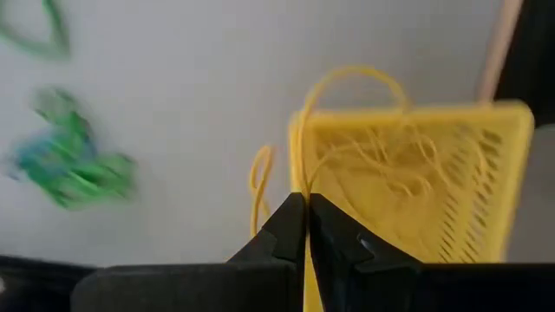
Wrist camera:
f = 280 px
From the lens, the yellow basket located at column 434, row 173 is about 18.5 cm away.
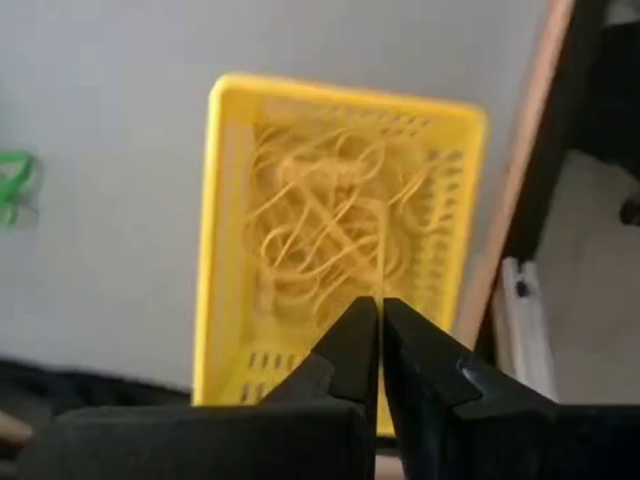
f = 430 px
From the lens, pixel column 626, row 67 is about 50.5 cm away.
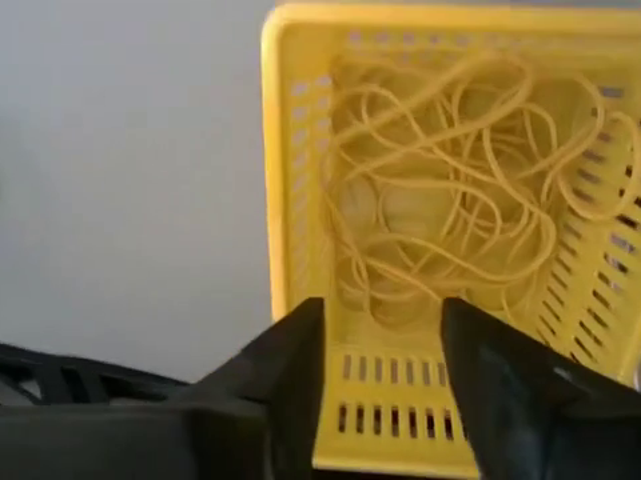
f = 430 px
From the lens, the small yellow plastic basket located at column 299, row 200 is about 13.2 cm away.
